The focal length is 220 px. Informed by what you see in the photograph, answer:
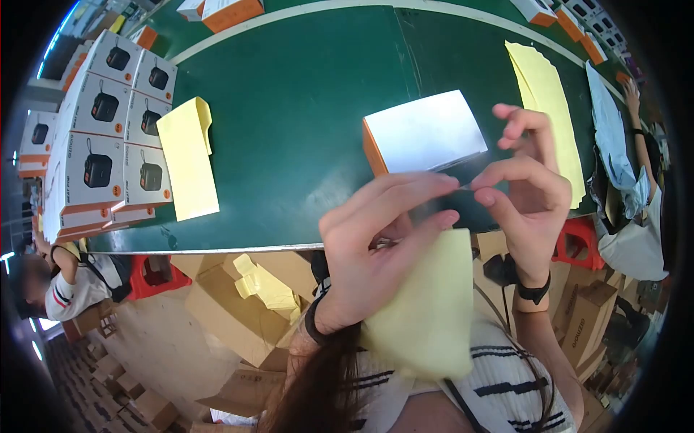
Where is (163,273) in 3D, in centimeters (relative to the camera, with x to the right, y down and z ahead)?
(-134.8, 40.7, 128.3)

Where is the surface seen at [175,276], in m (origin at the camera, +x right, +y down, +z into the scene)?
(-1.013, 0.346, 1.069)

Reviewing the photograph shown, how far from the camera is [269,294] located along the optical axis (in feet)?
3.627

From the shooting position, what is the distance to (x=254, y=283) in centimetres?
109.2

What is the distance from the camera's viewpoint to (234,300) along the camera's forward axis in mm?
1097

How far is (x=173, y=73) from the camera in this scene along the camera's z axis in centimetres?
27.4

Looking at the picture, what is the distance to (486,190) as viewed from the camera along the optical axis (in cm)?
11.7

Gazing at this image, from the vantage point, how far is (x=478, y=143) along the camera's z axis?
158 mm

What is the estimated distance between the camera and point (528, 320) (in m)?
0.220

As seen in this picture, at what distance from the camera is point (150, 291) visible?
896mm

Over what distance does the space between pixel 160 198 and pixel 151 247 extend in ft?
0.445

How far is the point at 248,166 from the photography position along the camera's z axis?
0.294m

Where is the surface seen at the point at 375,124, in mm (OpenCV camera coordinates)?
(29, -76, 164)
